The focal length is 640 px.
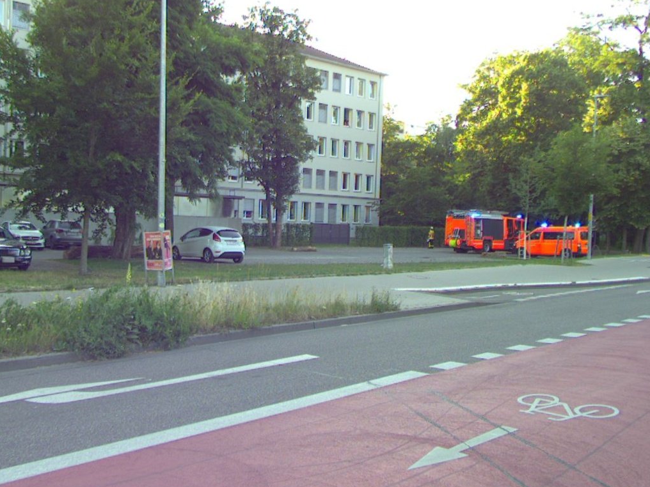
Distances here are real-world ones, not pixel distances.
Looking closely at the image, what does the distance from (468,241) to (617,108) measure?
50.0ft

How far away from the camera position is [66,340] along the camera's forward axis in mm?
7526

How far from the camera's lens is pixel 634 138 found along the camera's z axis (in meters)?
51.1

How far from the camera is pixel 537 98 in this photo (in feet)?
196

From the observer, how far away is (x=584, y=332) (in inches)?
436

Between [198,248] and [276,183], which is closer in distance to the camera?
[198,248]

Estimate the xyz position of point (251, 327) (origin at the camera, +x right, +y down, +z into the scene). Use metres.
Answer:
(-1.14, 1.24, 9.70)

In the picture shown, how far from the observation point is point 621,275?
25.4 meters

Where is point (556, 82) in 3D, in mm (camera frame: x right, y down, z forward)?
(19729, -13578, 60327)

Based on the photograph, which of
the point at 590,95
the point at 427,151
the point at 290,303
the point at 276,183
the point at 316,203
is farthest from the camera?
the point at 427,151

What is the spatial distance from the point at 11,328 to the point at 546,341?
24.7 ft

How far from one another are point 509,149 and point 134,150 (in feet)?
170

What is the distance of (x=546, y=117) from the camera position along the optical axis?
208ft

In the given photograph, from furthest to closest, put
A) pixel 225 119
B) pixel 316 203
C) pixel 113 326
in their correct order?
1. pixel 316 203
2. pixel 225 119
3. pixel 113 326

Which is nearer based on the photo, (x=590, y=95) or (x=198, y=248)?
(x=198, y=248)

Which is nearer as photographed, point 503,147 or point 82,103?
point 82,103

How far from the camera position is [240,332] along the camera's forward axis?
9530mm

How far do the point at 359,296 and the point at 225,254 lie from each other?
11.6 meters

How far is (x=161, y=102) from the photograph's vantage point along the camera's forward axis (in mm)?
13957

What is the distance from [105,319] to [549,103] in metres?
58.5

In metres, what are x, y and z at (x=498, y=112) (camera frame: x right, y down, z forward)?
(16.01, -11.99, 64.49)

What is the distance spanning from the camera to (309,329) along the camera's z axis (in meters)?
10.3

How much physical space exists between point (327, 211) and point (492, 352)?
5652 cm
